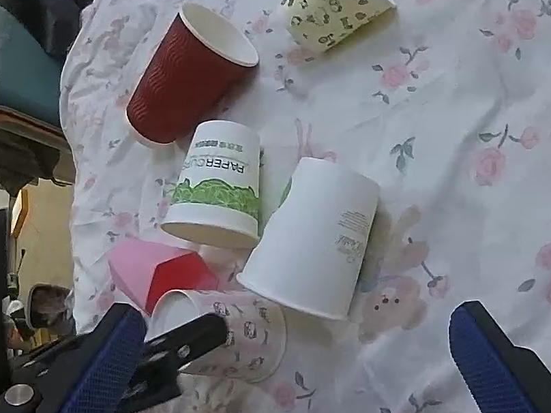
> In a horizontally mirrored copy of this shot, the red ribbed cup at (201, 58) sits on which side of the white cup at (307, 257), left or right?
Right
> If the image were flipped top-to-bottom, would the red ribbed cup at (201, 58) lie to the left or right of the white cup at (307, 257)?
Left
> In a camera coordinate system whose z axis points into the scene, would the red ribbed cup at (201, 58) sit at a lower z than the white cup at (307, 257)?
No
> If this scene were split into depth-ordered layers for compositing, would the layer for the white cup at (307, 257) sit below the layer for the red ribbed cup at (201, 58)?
No
